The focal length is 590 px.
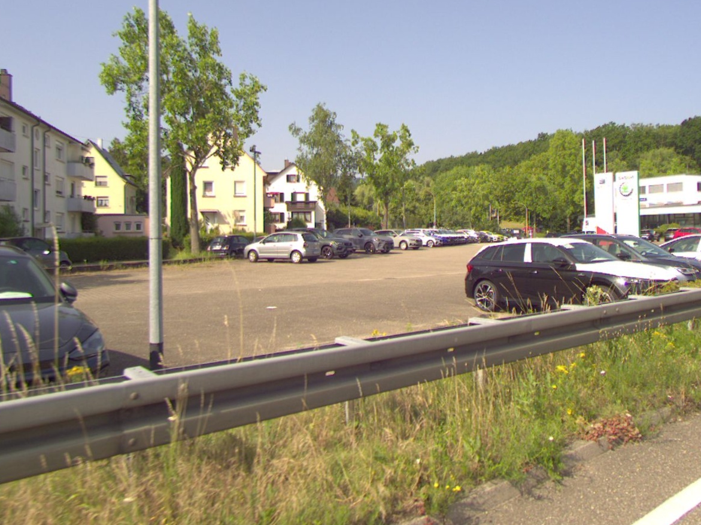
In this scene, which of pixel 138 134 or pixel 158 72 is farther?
pixel 138 134

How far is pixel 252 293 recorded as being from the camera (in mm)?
14899

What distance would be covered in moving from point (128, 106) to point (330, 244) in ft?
39.6

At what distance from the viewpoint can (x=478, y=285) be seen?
41.5 feet

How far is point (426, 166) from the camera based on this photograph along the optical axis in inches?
2500

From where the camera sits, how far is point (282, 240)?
2803 centimetres

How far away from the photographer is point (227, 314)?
11.4 metres

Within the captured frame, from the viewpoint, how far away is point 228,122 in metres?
32.0

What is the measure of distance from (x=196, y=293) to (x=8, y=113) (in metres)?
29.1

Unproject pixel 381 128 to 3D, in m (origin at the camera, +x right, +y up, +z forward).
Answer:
(2.88, 12.13, 55.21)

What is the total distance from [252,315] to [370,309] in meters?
2.44

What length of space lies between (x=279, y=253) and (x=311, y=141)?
1766cm

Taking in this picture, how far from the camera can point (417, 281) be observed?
59.6 feet

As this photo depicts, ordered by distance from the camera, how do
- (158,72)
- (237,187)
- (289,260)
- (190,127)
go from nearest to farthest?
(158,72)
(190,127)
(289,260)
(237,187)

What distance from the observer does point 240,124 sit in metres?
27.6

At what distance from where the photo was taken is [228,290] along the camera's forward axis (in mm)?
15431

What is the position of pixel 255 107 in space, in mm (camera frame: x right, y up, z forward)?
(-4433, 6927, 27334)

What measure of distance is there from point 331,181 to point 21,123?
21799 millimetres

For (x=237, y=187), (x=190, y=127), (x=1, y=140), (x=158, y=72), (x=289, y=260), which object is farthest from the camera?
(x=237, y=187)

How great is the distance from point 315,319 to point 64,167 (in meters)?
43.4

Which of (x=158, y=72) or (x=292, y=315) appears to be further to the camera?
(x=292, y=315)

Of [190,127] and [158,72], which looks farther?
[190,127]

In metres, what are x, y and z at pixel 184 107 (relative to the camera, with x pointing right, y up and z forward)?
(-8.18, 7.35, 29.04)
